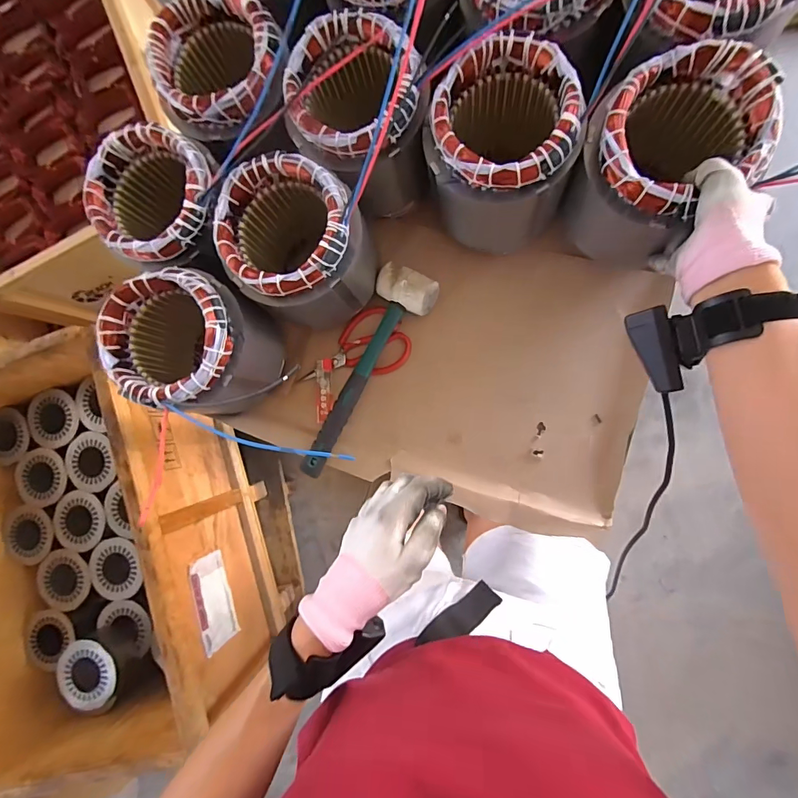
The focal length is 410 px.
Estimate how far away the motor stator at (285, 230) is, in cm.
48.7
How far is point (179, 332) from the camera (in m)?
0.42
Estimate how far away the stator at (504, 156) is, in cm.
44.7
